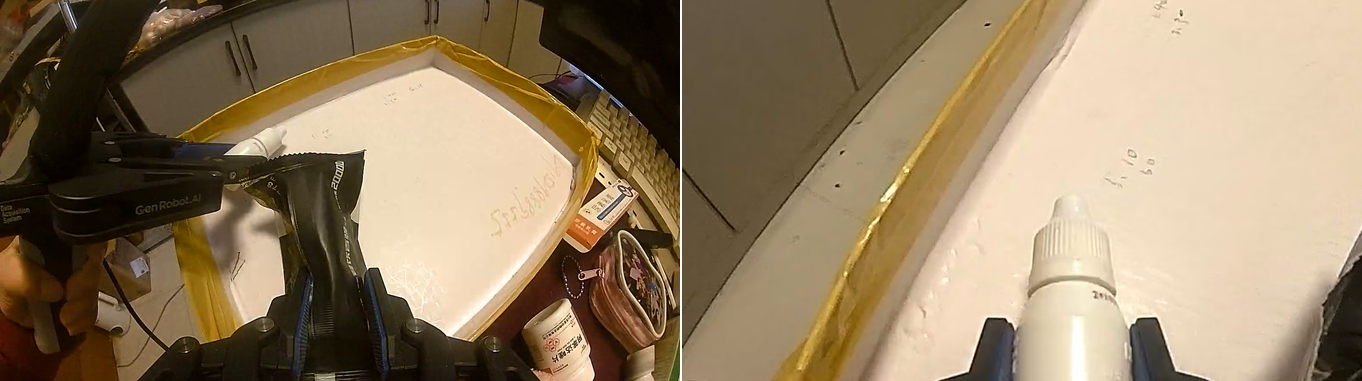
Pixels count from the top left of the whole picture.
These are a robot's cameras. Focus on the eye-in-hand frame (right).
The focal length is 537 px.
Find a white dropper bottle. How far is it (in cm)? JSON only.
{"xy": [1074, 339], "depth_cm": 10.7}
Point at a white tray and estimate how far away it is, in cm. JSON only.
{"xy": [987, 78], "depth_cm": 14.1}
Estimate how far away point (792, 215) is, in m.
0.952
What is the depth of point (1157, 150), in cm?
17.4
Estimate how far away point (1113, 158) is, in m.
0.171
